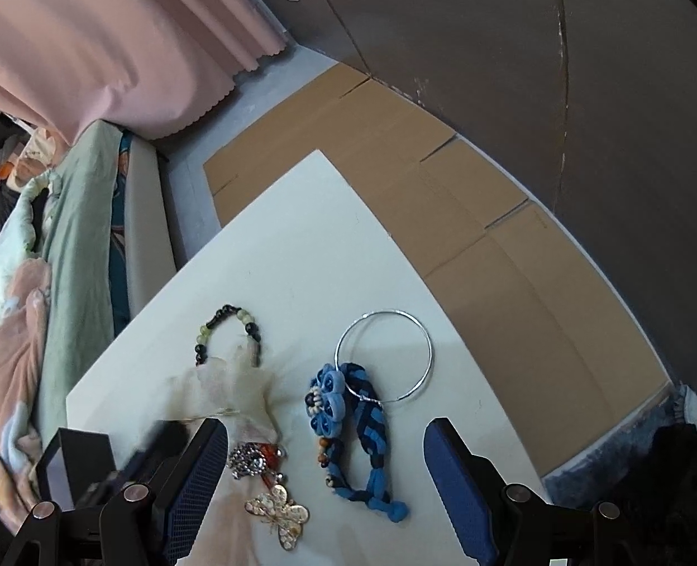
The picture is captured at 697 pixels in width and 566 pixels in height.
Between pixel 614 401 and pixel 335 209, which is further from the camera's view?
pixel 614 401

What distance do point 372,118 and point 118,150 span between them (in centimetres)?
87.3

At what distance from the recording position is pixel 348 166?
88.3cm

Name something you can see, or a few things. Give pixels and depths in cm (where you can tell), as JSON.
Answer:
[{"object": "gold butterfly charm", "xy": [281, 516], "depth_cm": 16.5}, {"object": "silver ring", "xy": [384, 354]}, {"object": "silver chain", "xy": [250, 460]}]

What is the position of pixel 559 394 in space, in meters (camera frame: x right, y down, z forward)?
(0.362, 0.172, 0.483)

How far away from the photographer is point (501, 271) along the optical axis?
61.0 centimetres

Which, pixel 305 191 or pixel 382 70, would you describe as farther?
pixel 382 70

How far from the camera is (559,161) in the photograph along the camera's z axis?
47.6 cm

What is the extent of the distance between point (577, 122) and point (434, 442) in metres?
0.496

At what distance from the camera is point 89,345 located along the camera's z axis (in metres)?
0.443

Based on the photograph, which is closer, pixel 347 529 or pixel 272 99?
pixel 347 529

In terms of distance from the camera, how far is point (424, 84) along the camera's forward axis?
73.8 centimetres

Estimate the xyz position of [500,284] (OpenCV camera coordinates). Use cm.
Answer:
(28.3, -0.4, 60.2)

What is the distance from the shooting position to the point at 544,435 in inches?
18.34

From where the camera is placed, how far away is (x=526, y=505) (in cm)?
6.2

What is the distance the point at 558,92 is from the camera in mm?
366

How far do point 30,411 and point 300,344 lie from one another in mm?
549

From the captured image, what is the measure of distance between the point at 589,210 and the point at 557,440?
38.7 cm
